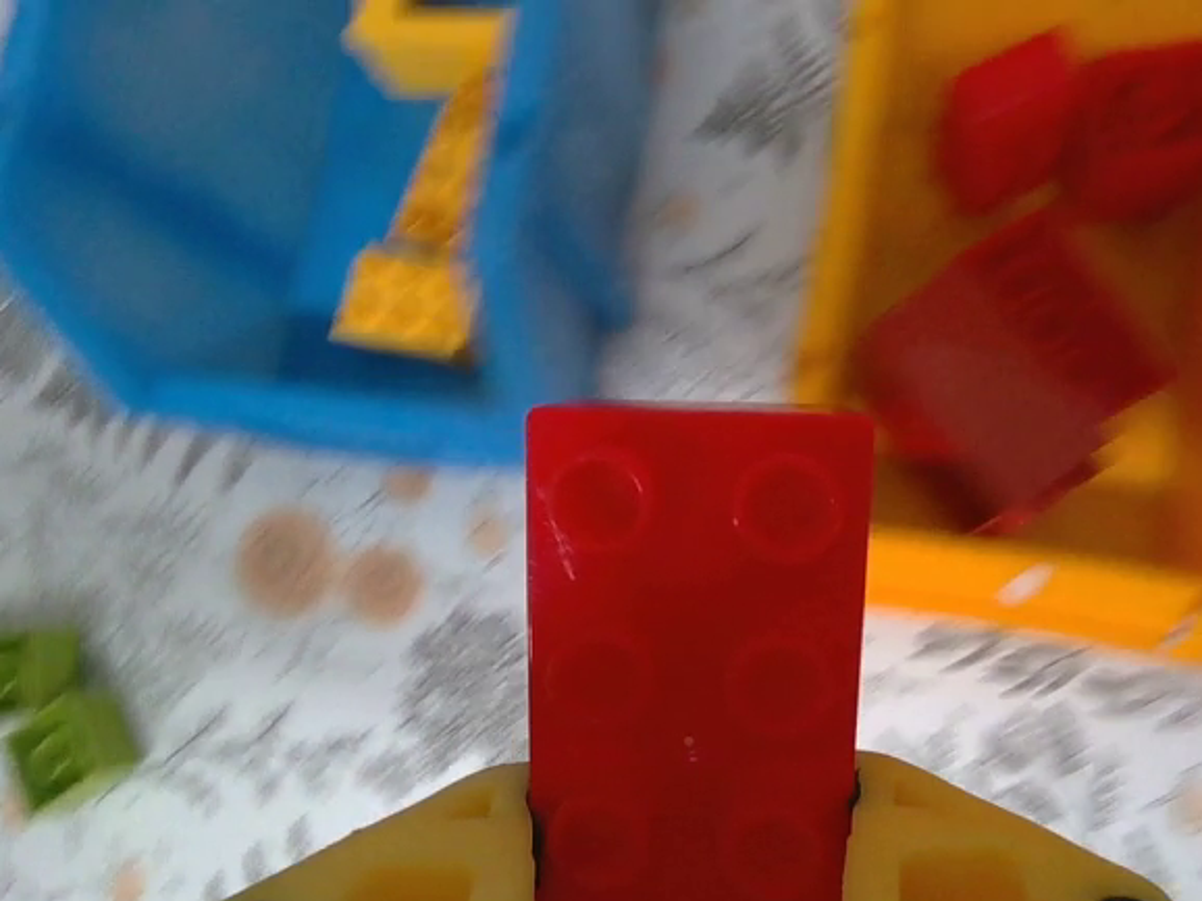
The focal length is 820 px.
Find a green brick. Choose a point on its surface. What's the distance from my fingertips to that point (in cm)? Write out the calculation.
Where the fingertips would meet: pixel (681, 808), depth ≈ 9.3 cm
Green brick: pixel (71, 750), depth ≈ 28.1 cm
Ahead = object depth − fingertip depth = 28.1 − 9.3 = 18.8 cm
Right of the fingertips ≈ -21.1 cm
Down from the fingertips ≈ 5.2 cm
Straight-line distance = √(ahead² + right² + down²) = √(18.8² + (-21.1)² + 5.2²) = 28.7 cm
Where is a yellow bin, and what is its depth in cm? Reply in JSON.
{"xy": [1186, 546], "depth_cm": 22.2}
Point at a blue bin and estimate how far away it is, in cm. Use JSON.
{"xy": [204, 161], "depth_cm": 25.5}
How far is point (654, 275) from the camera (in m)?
0.286
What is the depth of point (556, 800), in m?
0.076
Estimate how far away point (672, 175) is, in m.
0.290
